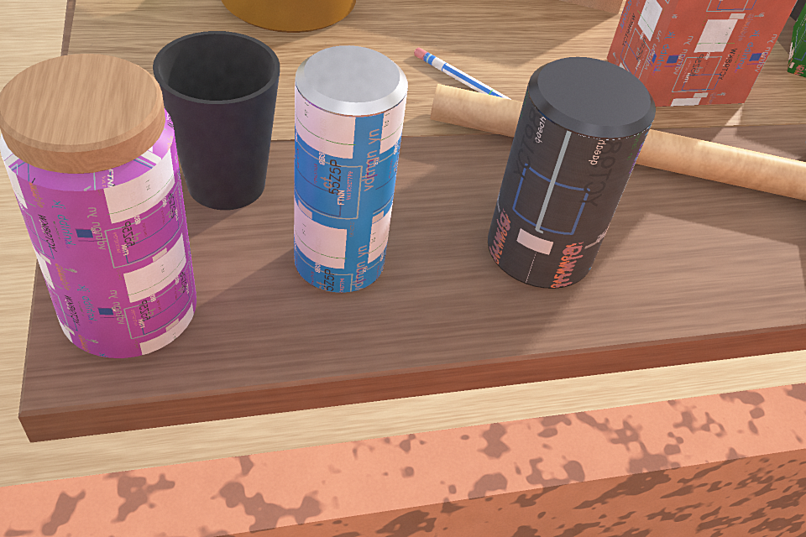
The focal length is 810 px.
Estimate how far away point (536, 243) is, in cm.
45.1
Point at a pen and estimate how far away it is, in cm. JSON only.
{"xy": [456, 73], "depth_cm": 60.5}
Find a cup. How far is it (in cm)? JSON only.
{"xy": [220, 129], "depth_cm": 44.0}
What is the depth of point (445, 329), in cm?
45.3
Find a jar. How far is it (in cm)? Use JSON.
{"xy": [101, 200], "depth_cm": 33.1}
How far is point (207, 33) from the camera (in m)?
0.47
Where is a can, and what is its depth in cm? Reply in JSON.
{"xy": [345, 164], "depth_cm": 38.5}
